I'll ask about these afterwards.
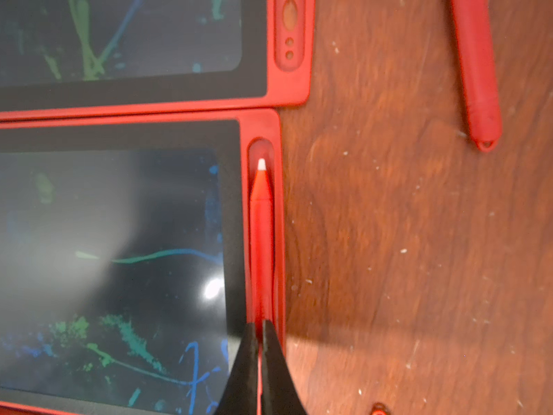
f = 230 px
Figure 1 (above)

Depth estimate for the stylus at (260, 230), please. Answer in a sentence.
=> The stylus at (260, 230) sits 0.090 m from the camera.
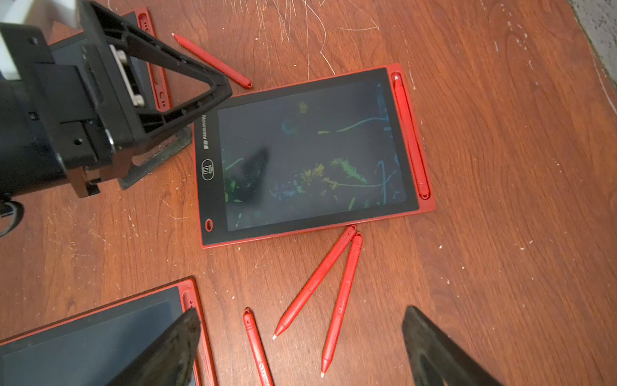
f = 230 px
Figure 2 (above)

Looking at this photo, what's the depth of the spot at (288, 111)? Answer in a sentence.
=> From the lens, the spot at (288, 111) is about 0.232 m away.
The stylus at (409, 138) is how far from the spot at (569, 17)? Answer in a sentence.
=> The real-world distance between the spot at (569, 17) and the stylus at (409, 138) is approximately 0.213 m.
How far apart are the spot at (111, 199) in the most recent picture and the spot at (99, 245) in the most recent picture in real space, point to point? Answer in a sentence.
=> Taking depth into account, the spot at (111, 199) in the most recent picture and the spot at (99, 245) in the most recent picture are 0.044 m apart.
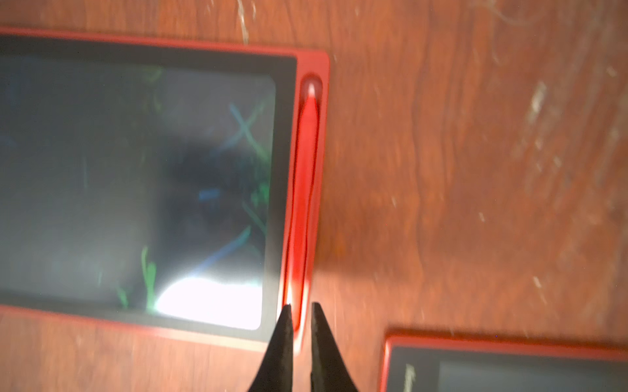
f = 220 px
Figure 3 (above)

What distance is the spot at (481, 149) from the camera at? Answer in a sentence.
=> The scene depth at the spot at (481, 149) is 0.105 m.
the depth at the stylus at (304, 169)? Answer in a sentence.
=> From the lens, the stylus at (304, 169) is about 0.107 m away.
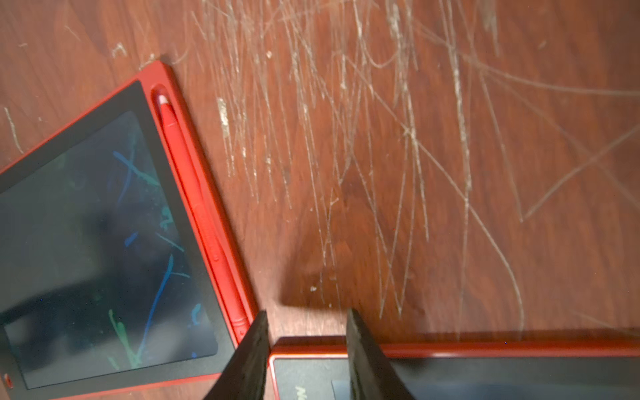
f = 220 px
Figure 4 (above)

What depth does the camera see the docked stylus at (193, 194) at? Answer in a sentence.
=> From the viewpoint of this photo, the docked stylus at (193, 194) is 0.105 m away.
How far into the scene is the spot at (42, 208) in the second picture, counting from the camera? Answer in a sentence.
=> Measured from the camera, the spot at (42, 208) in the second picture is 0.227 m away.
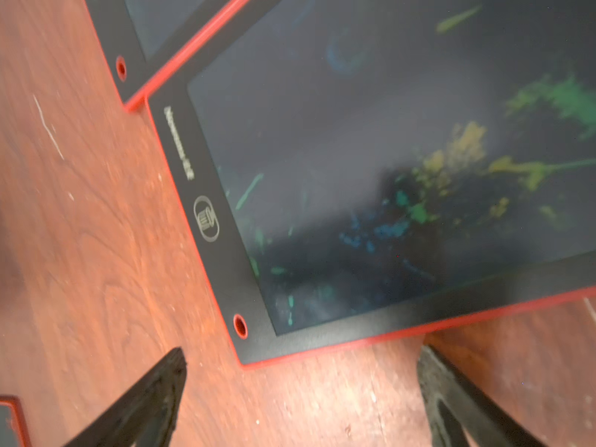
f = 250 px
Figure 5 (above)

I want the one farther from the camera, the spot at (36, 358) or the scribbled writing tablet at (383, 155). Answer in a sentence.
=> In terms of distance to the camera, between the spot at (36, 358) and the scribbled writing tablet at (383, 155) the larger belongs to the spot at (36, 358).
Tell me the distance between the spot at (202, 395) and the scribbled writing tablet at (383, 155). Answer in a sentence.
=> The distance from the spot at (202, 395) to the scribbled writing tablet at (383, 155) is 0.149 m.
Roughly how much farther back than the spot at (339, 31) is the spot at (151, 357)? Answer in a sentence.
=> The spot at (151, 357) sits deeper in the scene than the spot at (339, 31), by 0.063 m.
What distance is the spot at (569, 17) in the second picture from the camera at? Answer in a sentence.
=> The range from the camera to the spot at (569, 17) in the second picture is 0.241 m.
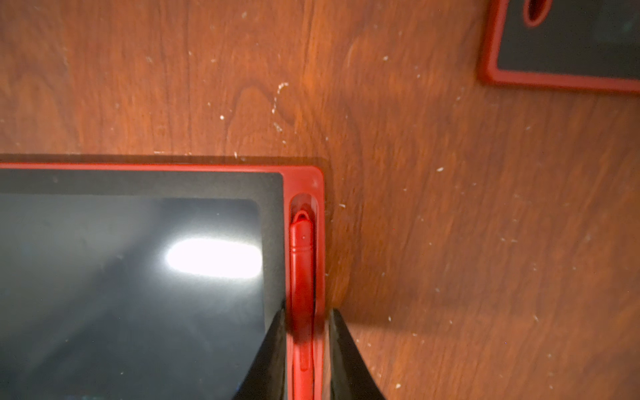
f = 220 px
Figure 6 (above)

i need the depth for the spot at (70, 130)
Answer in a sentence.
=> The spot at (70, 130) is at a depth of 0.084 m.
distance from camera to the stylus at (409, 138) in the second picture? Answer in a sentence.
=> In camera coordinates, the stylus at (409, 138) in the second picture has a depth of 0.223 m.
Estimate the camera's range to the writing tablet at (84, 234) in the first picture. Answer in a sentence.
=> The distance between the lens and the writing tablet at (84, 234) in the first picture is 0.100 m.
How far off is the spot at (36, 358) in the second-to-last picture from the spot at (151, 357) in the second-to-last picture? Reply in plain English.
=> Straight-line distance, the spot at (151, 357) in the second-to-last picture to the spot at (36, 358) in the second-to-last picture: 0.146 m.
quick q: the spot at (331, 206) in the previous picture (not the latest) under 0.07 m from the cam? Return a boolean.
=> False
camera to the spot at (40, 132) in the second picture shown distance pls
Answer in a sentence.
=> Looking through the camera, the spot at (40, 132) in the second picture shown is about 0.100 m away.
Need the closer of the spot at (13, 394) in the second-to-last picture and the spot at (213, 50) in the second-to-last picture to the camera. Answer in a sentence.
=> Between the spot at (13, 394) in the second-to-last picture and the spot at (213, 50) in the second-to-last picture, the one closer to the camera is the spot at (213, 50) in the second-to-last picture.
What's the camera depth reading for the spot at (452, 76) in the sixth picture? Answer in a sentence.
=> Relative to the camera, the spot at (452, 76) in the sixth picture sits at a depth of 0.075 m.
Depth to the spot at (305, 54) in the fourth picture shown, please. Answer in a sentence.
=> Seen from the camera, the spot at (305, 54) in the fourth picture shown lies at a depth of 0.087 m.
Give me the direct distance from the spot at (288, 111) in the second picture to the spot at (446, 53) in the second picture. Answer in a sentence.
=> Measured in 3D, the distance from the spot at (288, 111) in the second picture to the spot at (446, 53) in the second picture is 0.175 m.
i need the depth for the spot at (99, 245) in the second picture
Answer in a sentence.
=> In camera coordinates, the spot at (99, 245) in the second picture has a depth of 0.218 m.
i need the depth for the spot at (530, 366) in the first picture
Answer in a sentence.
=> The spot at (530, 366) in the first picture sits 0.097 m from the camera.
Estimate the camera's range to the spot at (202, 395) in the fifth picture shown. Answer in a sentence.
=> The distance between the lens and the spot at (202, 395) in the fifth picture shown is 0.141 m.
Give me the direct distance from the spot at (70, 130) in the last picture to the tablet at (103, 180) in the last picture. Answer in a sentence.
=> The estimated distance from the tablet at (103, 180) in the last picture to the spot at (70, 130) in the last picture is 0.020 m.
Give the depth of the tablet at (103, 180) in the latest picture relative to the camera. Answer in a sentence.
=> The scene depth at the tablet at (103, 180) in the latest picture is 0.087 m.
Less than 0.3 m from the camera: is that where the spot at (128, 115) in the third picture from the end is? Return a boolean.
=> True
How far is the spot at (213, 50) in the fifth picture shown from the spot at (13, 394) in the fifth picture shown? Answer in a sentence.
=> Taking depth into account, the spot at (213, 50) in the fifth picture shown and the spot at (13, 394) in the fifth picture shown are 0.339 m apart.
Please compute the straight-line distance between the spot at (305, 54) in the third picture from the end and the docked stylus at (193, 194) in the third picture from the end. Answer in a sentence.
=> Between the spot at (305, 54) in the third picture from the end and the docked stylus at (193, 194) in the third picture from the end, the distance is 0.075 m.
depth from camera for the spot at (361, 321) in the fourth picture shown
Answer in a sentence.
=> From where the picture was taken, the spot at (361, 321) in the fourth picture shown is about 0.086 m away.
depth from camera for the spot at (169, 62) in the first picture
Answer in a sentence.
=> From where the picture was taken, the spot at (169, 62) in the first picture is about 0.084 m away.
